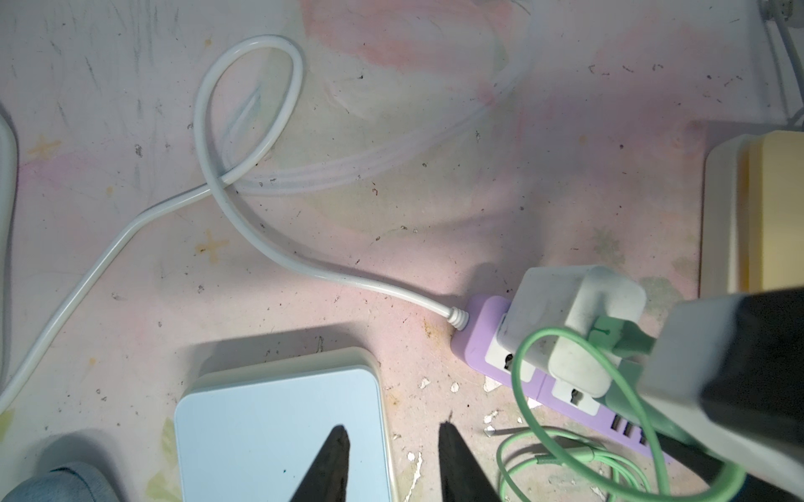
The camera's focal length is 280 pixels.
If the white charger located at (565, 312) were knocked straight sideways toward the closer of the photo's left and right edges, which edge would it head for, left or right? right
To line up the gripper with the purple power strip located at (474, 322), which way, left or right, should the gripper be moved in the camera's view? right
